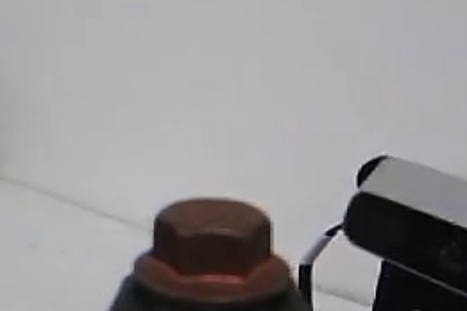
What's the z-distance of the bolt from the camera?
Approx. 107mm

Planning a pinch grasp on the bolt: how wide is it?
Approx. 15mm

